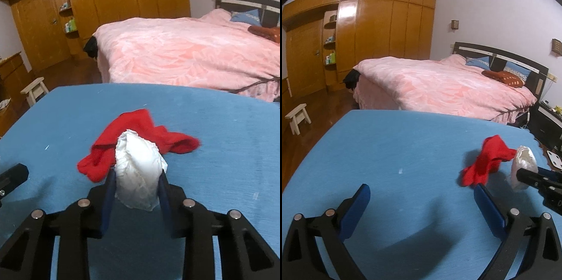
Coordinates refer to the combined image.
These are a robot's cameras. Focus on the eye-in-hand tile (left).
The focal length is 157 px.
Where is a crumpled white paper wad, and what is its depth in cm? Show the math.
Pixel: (140, 170)
Opposite edges: (114, 166), (161, 173)
Apparent span = sqrt((161 - 114)^2 + (173 - 166)^2) = 48 px
Actual span ≈ 3.4 cm
Depth = focal length * actual span / apparent span = 157 * 3.4 / 48 = 11.1 cm
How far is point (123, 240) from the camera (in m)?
0.126
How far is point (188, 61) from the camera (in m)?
0.435
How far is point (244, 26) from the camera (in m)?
1.023
